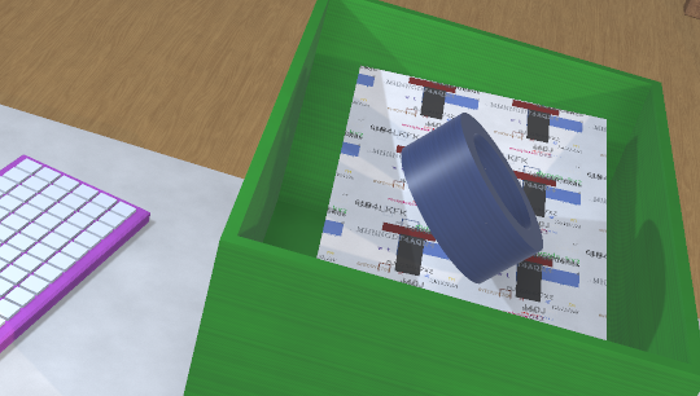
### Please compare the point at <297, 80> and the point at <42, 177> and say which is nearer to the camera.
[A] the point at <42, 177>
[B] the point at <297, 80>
[B] the point at <297, 80>

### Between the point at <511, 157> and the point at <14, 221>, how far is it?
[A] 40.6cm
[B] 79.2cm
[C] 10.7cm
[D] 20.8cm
[A] 40.6cm

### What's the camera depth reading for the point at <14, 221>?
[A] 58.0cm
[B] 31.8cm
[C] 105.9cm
[C] 105.9cm

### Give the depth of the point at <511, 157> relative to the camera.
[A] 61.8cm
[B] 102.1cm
[B] 102.1cm

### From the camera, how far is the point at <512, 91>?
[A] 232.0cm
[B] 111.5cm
[B] 111.5cm

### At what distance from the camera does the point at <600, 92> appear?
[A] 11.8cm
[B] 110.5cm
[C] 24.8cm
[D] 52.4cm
[B] 110.5cm

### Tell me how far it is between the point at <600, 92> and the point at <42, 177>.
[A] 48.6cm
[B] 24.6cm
[A] 48.6cm

